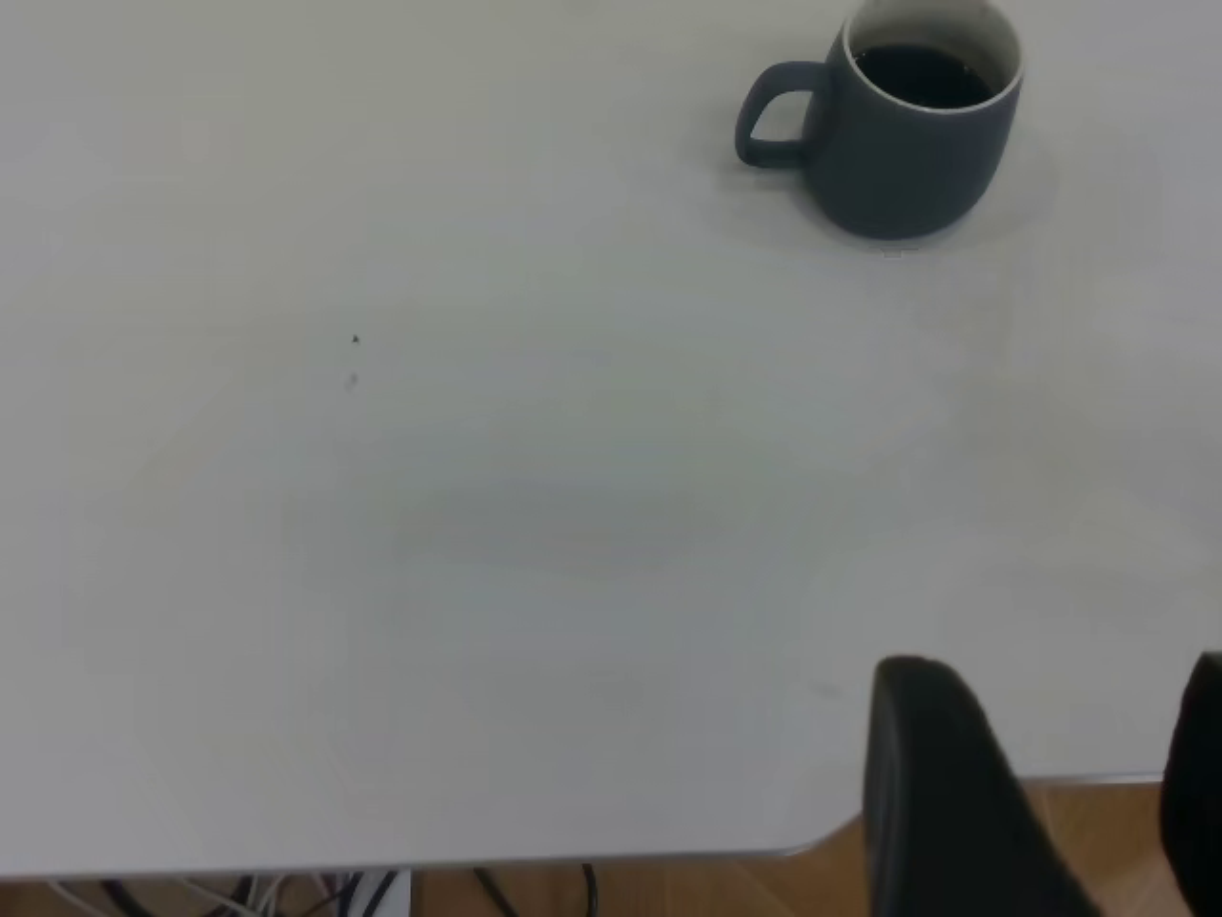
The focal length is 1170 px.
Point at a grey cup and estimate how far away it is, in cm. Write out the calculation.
Position in the image: (917, 144)
Opposite edges: (827, 56), (995, 169)
Apparent span = √((995 - 827)² + (169 - 56)²) = 202 px
Physical span ≈ 9.8 cm
Distance = focal length · physical span / apparent span = 1170 · 9.8 / 202 = 56.8 cm
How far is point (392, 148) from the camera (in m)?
0.613
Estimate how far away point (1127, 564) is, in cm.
52.1
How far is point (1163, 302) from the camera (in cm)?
58.2
